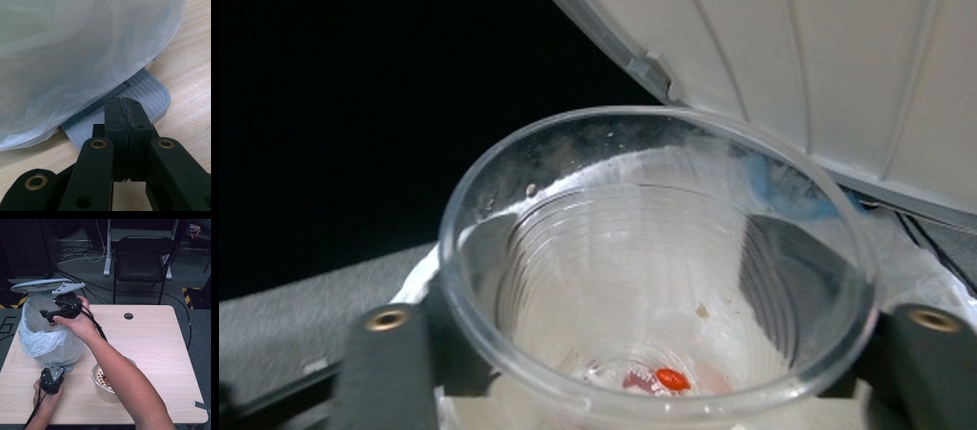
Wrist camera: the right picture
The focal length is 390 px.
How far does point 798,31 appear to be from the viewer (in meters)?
0.118

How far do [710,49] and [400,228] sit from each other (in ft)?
3.626

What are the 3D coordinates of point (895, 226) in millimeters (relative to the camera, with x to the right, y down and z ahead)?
(133, 5, 172)

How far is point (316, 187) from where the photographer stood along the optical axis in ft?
3.001

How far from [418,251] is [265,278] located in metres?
0.373

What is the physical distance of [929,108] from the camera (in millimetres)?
112

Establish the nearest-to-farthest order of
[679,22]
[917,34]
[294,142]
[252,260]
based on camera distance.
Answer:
[917,34]
[679,22]
[294,142]
[252,260]

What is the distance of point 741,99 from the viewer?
0.593 feet

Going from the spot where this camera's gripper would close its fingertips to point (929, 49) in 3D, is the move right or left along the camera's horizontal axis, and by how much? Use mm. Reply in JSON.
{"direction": "right", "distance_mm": 73}

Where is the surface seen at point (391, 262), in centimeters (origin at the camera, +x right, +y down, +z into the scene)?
(-62.7, 14.6, 117.9)

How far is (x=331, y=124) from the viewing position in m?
0.842

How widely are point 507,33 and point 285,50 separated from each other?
42.3 centimetres

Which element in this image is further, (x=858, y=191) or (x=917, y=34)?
(x=858, y=191)

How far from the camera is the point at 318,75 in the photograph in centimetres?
77.5

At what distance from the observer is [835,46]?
0.114 m

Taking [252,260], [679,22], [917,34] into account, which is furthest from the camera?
[252,260]

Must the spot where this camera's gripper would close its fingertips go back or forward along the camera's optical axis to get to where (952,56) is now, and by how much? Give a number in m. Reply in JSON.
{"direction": "back", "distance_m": 0.019}

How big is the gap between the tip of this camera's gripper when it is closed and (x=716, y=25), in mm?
88

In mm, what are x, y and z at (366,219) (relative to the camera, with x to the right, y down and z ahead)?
(-611, 13, 1022)

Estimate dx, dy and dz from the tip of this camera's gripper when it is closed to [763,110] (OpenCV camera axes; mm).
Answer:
(67, -54, 65)

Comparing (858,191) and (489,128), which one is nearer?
(858,191)

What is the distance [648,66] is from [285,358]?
4.399ft

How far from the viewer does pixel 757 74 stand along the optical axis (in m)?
0.153

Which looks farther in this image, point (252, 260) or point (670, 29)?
point (252, 260)

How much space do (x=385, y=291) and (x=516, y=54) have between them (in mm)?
823

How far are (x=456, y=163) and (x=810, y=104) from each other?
99.0 cm

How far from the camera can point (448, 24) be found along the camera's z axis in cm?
81.1
